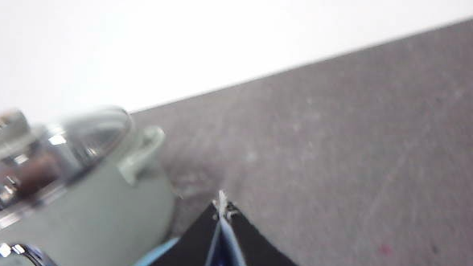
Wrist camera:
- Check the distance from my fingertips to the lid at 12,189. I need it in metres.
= 0.408
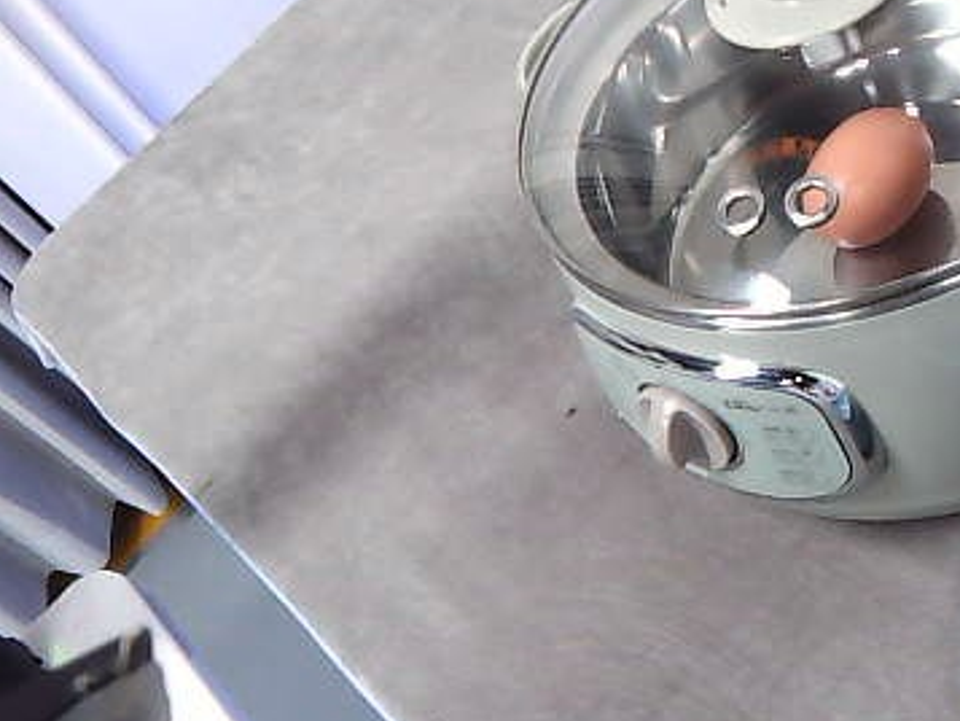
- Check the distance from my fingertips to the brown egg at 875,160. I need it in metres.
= 0.345
